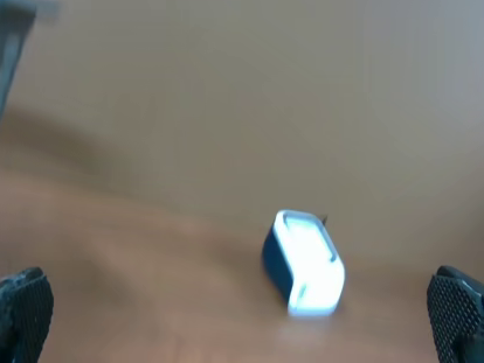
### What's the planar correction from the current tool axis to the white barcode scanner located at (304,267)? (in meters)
Right: 0.083 m, then down: 0.289 m.

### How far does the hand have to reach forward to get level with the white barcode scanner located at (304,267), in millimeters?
319 mm.

